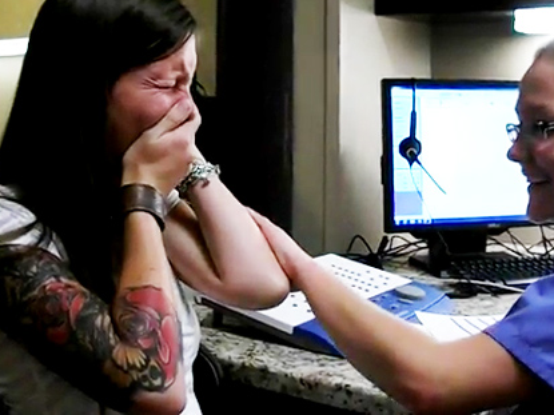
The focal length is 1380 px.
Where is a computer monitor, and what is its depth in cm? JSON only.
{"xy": [450, 162], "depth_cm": 331.3}
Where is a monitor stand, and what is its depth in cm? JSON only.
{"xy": [453, 248], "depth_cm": 341.3}
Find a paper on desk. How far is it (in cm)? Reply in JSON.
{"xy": [454, 324], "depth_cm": 268.5}
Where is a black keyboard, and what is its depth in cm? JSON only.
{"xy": [506, 268], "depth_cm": 325.2}
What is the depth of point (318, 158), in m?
3.369
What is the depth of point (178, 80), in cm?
245.9
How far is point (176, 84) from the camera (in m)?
2.458
